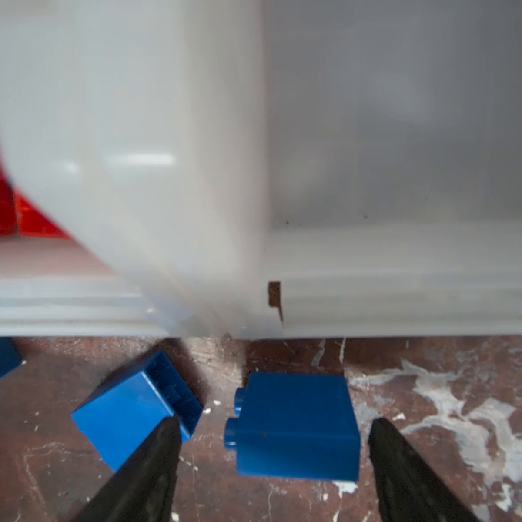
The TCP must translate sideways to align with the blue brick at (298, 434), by 0.4 in right.
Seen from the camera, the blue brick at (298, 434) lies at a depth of 3.6 in.
